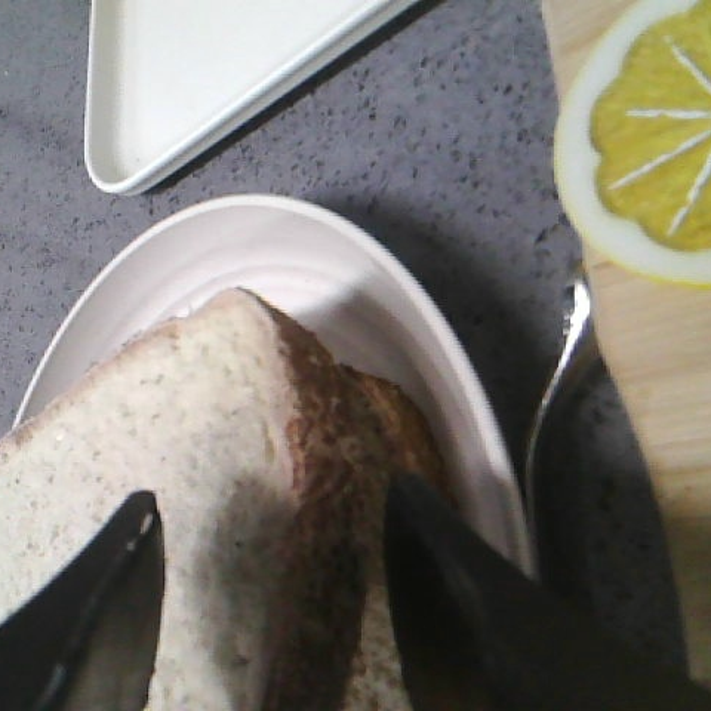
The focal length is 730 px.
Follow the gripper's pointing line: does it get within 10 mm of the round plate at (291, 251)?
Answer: No
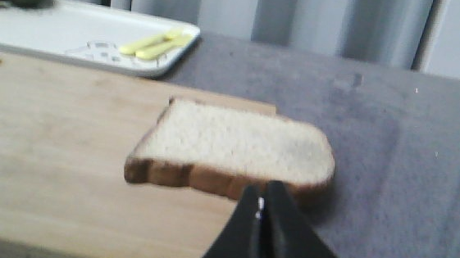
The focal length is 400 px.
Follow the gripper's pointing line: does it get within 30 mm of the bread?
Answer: No
